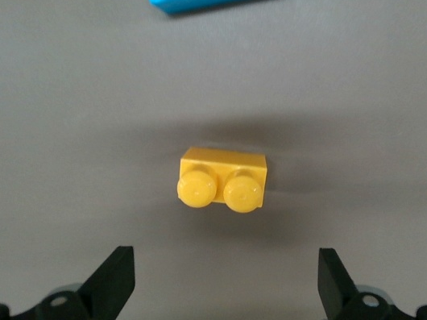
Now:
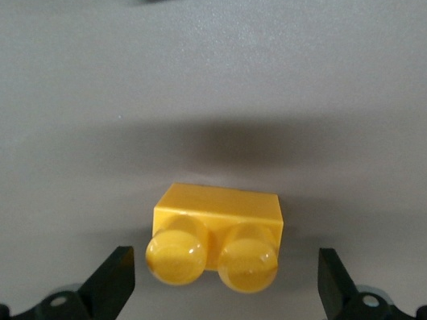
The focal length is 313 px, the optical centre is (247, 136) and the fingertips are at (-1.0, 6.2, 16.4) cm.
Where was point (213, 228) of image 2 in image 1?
[220, 172]
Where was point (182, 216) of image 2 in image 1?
[199, 164]
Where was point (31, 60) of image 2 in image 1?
[90, 59]
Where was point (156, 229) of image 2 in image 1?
[182, 172]
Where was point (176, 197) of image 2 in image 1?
[194, 153]
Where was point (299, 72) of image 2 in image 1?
[279, 68]
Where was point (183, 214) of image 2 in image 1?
[200, 163]
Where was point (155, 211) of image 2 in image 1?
[181, 161]
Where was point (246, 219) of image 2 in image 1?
[242, 167]
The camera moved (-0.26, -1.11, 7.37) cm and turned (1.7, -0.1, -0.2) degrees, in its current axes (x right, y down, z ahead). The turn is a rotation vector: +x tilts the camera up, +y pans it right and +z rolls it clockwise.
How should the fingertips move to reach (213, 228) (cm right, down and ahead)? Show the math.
Same point in image 1: (220, 172)
Lens distortion: small
Corrected for the turn = (220, 172) rotated by (-1.7, 0.1, 0.2) degrees = (220, 181)
Shift in y = 181 - 228 = -47 px
Pixels from centre = 181 - 136 = 45 px
Depth = (focal length · move down - pixels from centre · move ahead) / shift = (313 · (-1.11) - 45 · 7.37) / (-47) = (-347.43 - 331.65) / (-47) = -679.08 / (-47) = 14.4 cm
Right of the camera = (x - centre x) · depth / focal length = (213 - 247) · 14.4 / 313 = -1.6 cm
Down from the camera = (y - centre y) · depth / focal length = (228 - 136) · 14.4 / 313 = 4.2 cm
Offset = (right, down, depth) - fingertips = (-1.6, 4.2, 14.4) - (-1.0, 6.2, 16.4) = (-0.6, -2.0, -2.0) cm
Is that point where the fingertips would close? no
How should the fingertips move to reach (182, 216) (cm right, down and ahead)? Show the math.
Same point in image 1: (199, 164)
Lens distortion: small
Corrected for the turn = (199, 164) rotated by (-1.7, 0.1, 0.2) degrees = (199, 173)
Shift in y = 173 - 216 = -43 px
Pixels from centre = 173 - 136 = 37 px
Depth = (focal length · move down - pixels from centre · move ahead) / shift = (313 · (-1.11) - 37 · 7.37) / (-43) = (-347.43 - 272.69) / (-43) = -620.12 / (-43) = 14.4 cm
Right of the camera = (x - centre x) · depth / focal length = (182 - 247) · 14.4 / 313 = -3.0 cm
Down from the camera = (y - centre y) · depth / focal length = (216 - 136) · 14.4 / 313 = 3.7 cm
Offset = (right, down, depth) - fingertips = (-3.0, 3.7, 14.4) - (-1.0, 6.2, 16.4) = (-2.0, -2.5, -2.0) cm
Is that point where the fingertips would close? no
